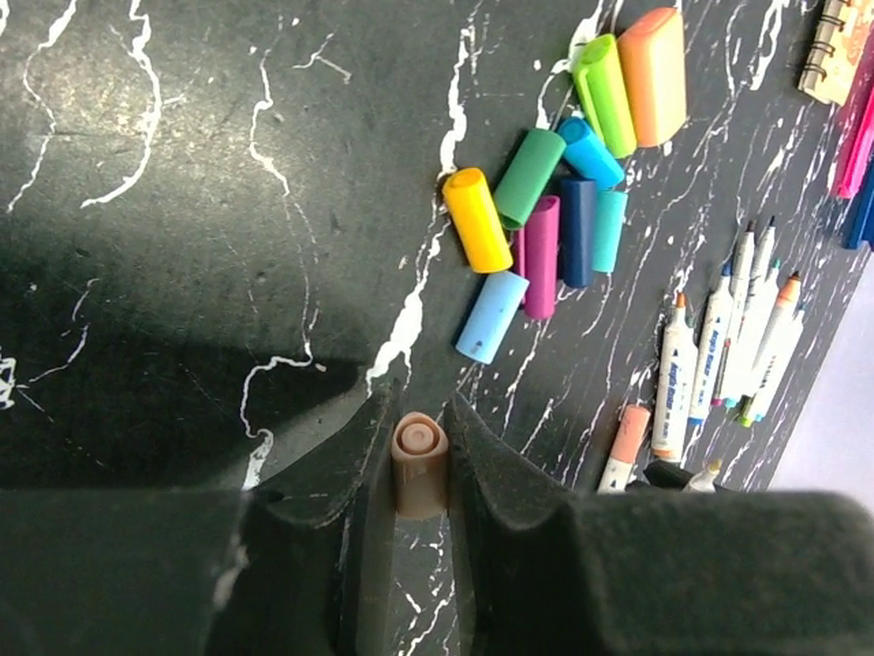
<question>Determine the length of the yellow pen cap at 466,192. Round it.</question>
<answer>roughly 3 centimeters</answer>
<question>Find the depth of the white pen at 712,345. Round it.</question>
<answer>roughly 33 centimeters</answer>
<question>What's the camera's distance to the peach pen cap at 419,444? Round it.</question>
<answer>roughly 12 centimeters</answer>
